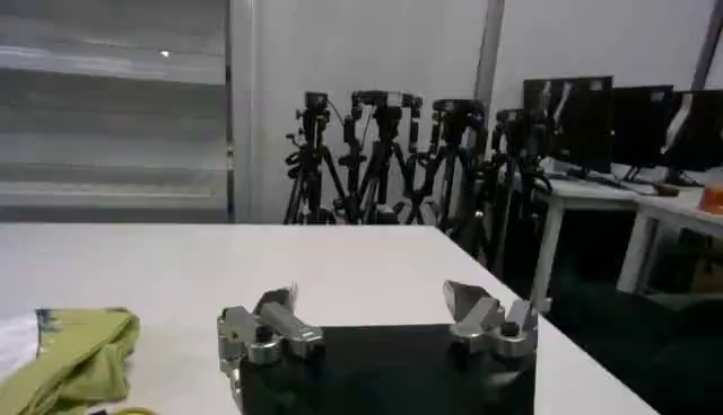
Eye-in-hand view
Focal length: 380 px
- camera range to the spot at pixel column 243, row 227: 0.71m
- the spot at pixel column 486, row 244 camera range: 1.46m
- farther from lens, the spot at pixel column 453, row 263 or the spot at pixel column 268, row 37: the spot at pixel column 268, row 37
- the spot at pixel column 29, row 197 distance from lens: 1.03m
